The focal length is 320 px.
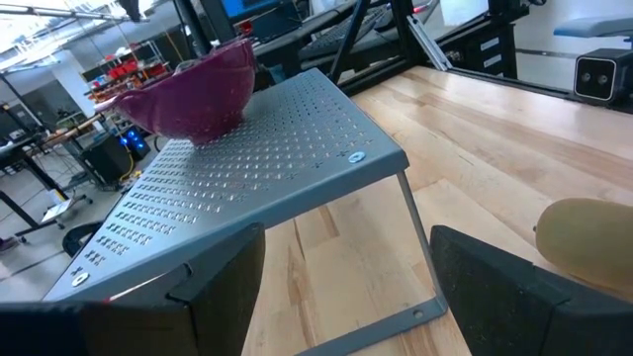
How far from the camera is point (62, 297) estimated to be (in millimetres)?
159

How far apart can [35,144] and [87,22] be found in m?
1.361

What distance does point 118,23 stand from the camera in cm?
326.4

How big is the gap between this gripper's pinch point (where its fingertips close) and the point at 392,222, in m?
0.237

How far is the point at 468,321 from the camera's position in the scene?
3.34 inches

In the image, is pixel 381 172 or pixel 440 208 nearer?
pixel 381 172

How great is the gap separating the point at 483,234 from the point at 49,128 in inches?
159.27

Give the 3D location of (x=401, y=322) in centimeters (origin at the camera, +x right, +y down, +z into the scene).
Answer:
(6.2, 10.8, 24.2)

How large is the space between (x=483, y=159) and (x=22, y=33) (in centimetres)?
431.3

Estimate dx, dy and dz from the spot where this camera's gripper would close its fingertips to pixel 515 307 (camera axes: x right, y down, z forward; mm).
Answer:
(32, 8, -42)

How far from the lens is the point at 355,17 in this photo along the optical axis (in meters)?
0.663

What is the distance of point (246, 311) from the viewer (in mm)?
87

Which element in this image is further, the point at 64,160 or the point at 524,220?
the point at 64,160

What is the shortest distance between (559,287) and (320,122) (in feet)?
0.581

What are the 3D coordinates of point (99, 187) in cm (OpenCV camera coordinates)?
(-214.2, 6.2, 309.1)

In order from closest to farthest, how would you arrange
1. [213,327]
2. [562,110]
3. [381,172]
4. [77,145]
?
[213,327] → [381,172] → [562,110] → [77,145]

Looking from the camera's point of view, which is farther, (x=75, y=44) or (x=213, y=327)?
(x=75, y=44)

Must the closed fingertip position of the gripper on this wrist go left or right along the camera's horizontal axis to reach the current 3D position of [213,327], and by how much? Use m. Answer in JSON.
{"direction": "left", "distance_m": 0.032}

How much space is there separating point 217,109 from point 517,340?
0.264 m

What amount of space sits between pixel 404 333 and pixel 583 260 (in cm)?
12.8

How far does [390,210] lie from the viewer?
0.354 meters

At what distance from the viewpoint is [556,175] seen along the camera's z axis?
1.015 feet

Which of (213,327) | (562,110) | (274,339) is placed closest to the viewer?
(213,327)

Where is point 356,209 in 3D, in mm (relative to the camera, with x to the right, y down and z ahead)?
(43, 33, 375)

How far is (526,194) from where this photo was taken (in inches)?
11.99

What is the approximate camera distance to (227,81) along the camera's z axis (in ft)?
0.889

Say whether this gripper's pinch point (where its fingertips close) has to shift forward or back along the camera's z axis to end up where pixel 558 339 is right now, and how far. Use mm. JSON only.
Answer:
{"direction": "back", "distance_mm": 52}
